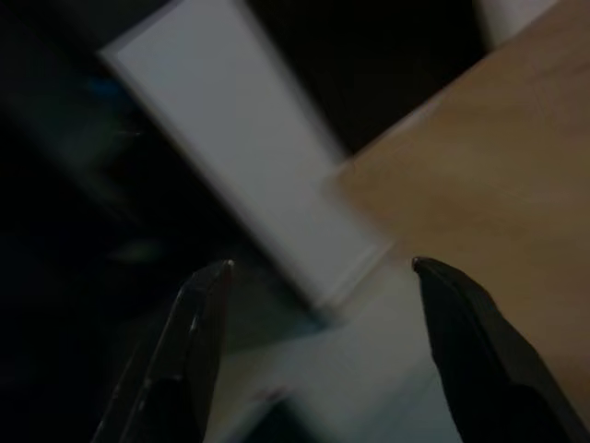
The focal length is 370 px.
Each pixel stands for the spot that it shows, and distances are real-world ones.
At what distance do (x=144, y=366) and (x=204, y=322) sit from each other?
0.56 inches

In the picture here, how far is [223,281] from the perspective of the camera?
0.329 feet

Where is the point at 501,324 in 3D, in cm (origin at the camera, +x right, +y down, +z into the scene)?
(4.2, 2.2, 7.5)

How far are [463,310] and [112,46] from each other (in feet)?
3.245

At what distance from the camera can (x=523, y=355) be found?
0.232 ft

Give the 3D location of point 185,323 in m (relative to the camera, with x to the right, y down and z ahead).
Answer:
(-0.022, 0.021, 0.075)

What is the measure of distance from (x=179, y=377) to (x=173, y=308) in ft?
0.058

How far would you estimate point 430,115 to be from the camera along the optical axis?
44.0cm

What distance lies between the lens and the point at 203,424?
3.22 inches

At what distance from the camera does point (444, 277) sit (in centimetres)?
9.1

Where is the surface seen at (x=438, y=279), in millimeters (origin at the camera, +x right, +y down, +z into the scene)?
(36, 15, 92)

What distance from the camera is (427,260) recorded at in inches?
4.06

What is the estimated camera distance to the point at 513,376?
67 millimetres

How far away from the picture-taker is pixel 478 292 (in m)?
0.083

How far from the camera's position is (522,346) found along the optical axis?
0.237 ft
